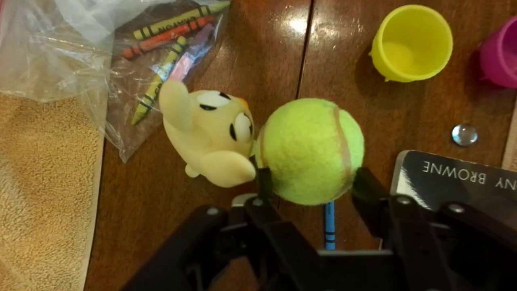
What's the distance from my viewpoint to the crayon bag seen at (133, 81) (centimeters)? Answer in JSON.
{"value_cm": 24.5}
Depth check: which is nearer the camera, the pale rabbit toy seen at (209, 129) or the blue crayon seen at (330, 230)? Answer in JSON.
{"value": "pale rabbit toy"}
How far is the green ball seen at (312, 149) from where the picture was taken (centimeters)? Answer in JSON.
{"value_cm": 14.7}
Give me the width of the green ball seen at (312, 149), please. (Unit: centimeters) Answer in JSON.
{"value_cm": 5.6}
